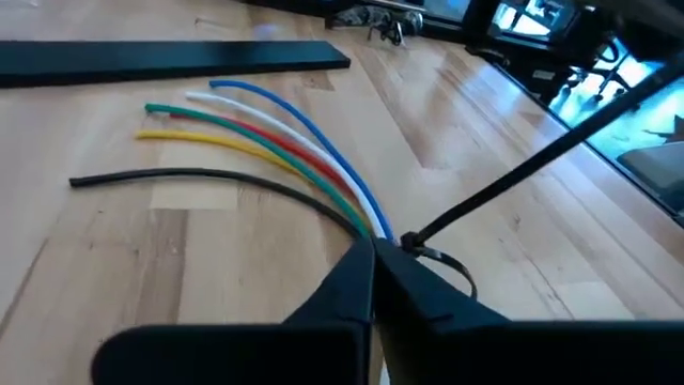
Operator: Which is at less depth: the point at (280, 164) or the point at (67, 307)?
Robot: the point at (67, 307)
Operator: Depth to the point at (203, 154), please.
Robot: 21.8 cm
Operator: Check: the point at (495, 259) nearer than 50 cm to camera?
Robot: yes
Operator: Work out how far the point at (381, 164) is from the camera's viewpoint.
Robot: 25.6 cm
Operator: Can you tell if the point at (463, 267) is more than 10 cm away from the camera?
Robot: yes
